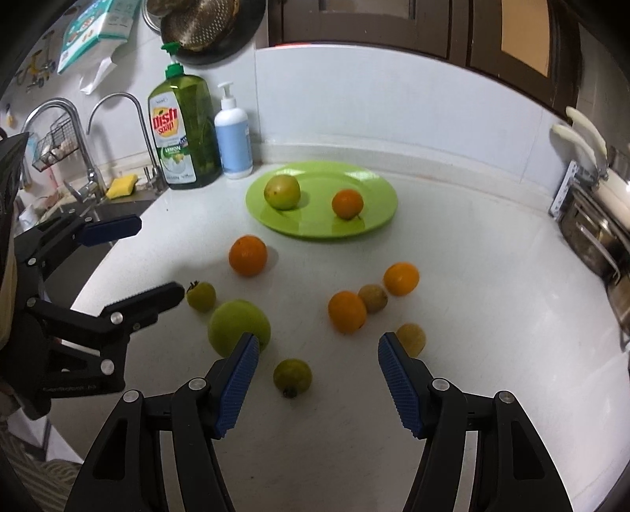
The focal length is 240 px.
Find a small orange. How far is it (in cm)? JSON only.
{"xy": [248, 253], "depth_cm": 23.1}
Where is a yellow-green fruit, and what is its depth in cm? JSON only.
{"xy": [232, 319], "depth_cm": 16.4}
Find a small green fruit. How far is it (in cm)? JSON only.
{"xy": [202, 294], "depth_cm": 20.6}
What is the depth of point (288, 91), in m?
0.359
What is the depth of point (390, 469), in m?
0.125
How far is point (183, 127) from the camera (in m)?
0.305
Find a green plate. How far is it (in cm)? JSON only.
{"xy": [314, 219], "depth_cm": 31.3}
